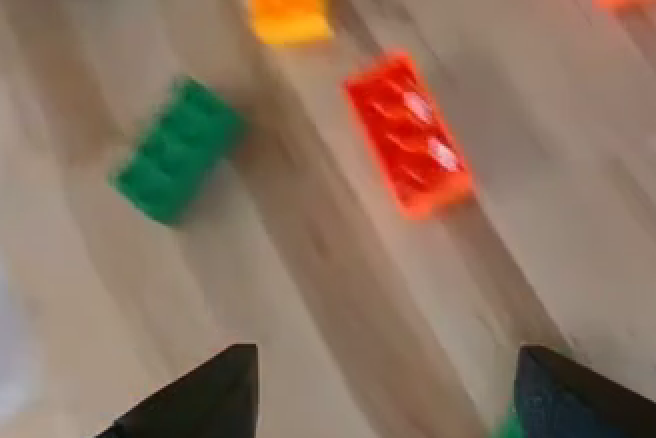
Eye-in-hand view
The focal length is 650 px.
Going from the bottom of the image toward the top, which do you get to later: the orange block at (277, 17) or the green block at (197, 131)? Answer in JSON. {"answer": "the orange block"}
To nest the red-orange block at (405, 129) onto the orange block at (277, 17), which horizontal direction must the red-orange block at (405, 129) move as the camera sees it: left or right? Answer in JSON. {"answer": "left"}
Which way would a fan aimed from the red-orange block at (405, 129) at the green block at (197, 131) push the air, left or right as seen by the camera? Answer in JSON. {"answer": "left"}
If the green block at (197, 131) gets towed away from the middle of the image, which side goes first, right or left? Answer in JSON. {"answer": "left"}
